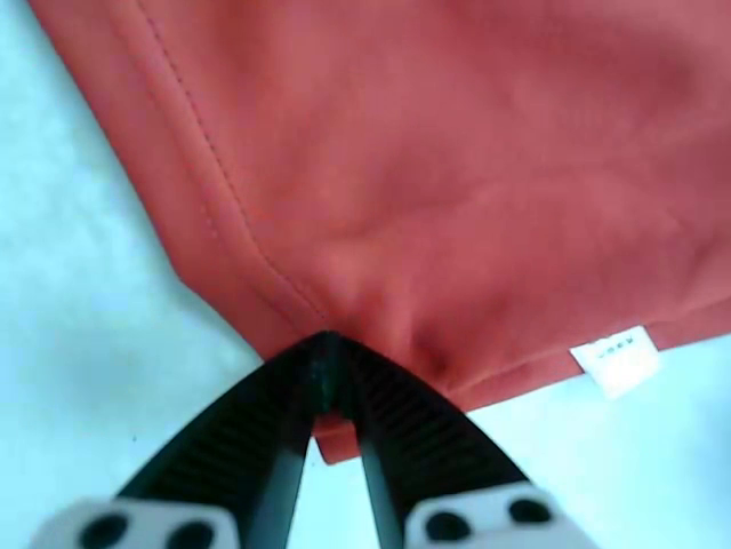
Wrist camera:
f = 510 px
### which is deeper the spot at pixel [160, 58] or the spot at pixel [464, 448]
The spot at pixel [160, 58]

### What's the depth of the spot at pixel [578, 402] in this frame? Measure in centimeters.
12.9 cm

### The spot at pixel [611, 422] vs the spot at pixel [268, 395]: is the first one nearer the camera? Answer yes or no.
No

